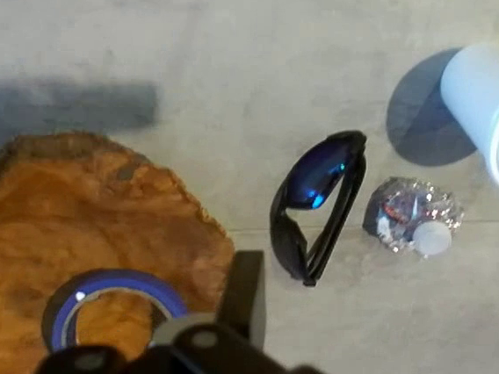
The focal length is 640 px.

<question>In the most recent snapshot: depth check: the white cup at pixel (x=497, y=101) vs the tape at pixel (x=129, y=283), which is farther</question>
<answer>It's the tape.</answer>
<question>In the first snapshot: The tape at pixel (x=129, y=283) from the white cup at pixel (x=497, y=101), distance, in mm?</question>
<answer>~291 mm</answer>
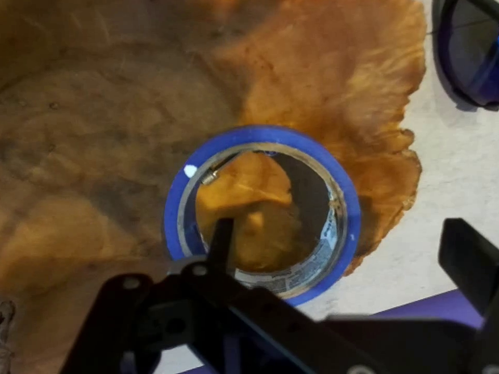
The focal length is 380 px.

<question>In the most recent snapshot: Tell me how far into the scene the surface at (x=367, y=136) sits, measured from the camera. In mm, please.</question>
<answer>About 177 mm.</answer>
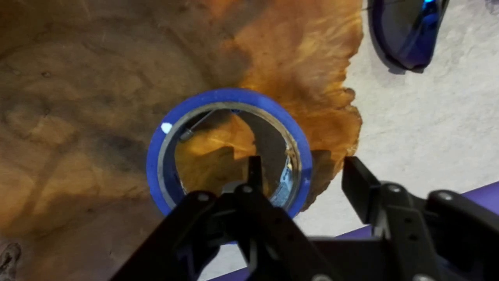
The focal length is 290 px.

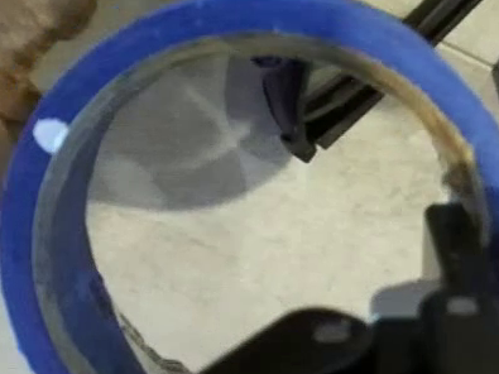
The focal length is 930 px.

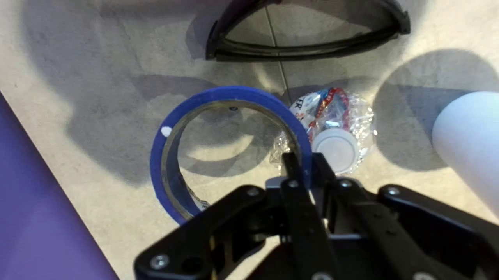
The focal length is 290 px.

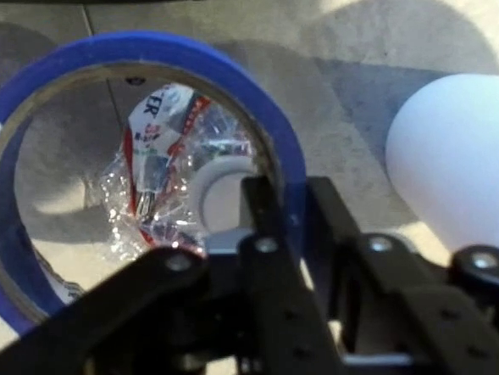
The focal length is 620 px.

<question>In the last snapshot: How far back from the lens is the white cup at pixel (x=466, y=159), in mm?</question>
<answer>Somewhere near 195 mm.</answer>
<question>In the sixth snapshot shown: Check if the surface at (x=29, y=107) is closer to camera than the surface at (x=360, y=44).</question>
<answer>Yes</answer>
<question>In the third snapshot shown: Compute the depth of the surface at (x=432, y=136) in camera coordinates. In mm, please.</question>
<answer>261 mm from the camera.</answer>
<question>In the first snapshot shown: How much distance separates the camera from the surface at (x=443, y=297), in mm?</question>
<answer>It's 573 mm away.</answer>
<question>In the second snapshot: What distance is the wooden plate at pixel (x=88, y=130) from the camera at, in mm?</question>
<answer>Roughly 185 mm.</answer>
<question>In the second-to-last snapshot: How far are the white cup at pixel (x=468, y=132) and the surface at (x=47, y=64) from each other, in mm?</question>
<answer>About 302 mm.</answer>
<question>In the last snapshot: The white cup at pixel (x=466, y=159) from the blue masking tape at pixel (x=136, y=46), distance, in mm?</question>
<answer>105 mm</answer>
